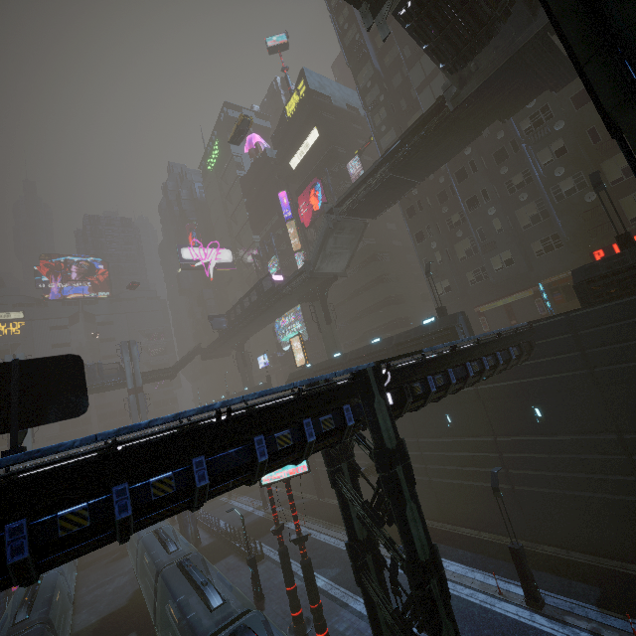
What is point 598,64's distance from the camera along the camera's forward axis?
4820 millimetres

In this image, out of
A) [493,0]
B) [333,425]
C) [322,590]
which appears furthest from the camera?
[322,590]

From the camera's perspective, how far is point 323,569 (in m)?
21.4

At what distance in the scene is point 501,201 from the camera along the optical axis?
2766 cm

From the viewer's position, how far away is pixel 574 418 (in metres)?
16.4

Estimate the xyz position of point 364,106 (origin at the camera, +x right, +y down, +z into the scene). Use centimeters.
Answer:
(549, -2507, 3775)

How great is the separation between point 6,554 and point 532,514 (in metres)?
23.2

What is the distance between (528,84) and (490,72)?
4.14 meters

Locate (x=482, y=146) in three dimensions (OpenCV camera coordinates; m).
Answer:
(15.08, -15.72, 29.16)

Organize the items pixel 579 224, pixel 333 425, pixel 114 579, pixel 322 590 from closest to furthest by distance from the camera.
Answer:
1. pixel 333 425
2. pixel 322 590
3. pixel 579 224
4. pixel 114 579

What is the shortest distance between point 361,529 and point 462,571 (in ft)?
38.1

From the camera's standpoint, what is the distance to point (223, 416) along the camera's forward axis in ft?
32.8

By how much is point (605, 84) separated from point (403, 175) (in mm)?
22832

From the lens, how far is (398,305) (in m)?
39.9

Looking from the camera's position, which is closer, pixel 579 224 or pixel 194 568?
pixel 194 568

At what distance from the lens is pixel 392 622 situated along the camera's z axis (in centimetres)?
934

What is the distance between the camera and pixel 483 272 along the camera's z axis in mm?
30250

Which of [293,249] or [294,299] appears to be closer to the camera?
[294,299]

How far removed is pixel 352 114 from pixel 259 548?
191ft

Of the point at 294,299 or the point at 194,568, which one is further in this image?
the point at 294,299

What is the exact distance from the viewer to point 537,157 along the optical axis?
2469cm

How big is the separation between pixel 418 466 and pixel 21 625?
25.6 metres

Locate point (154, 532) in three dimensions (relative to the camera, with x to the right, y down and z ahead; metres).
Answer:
(-11.55, 15.13, 22.47)
